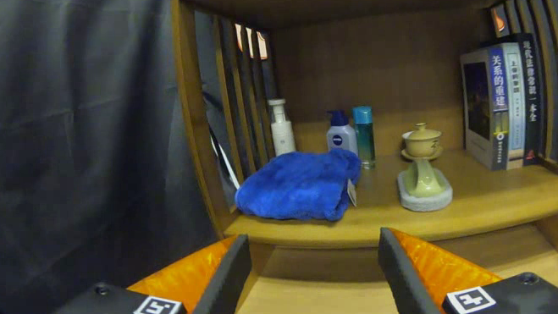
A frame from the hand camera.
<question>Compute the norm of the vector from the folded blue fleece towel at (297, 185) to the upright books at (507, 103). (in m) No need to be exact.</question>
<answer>approximately 0.40 m</answer>
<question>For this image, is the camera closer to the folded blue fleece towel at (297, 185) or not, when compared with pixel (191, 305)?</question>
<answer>no</answer>
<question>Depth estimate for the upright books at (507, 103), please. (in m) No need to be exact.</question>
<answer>approximately 0.35 m</answer>
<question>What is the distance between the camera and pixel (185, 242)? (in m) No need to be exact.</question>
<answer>approximately 1.10 m</answer>
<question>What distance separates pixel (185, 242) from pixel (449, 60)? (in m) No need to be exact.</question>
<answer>approximately 1.20 m</answer>
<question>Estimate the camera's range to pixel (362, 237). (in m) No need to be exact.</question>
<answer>approximately 0.33 m</answer>
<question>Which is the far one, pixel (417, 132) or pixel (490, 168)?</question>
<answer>pixel (417, 132)</answer>
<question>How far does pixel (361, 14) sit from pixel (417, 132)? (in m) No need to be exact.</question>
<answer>approximately 0.33 m</answer>
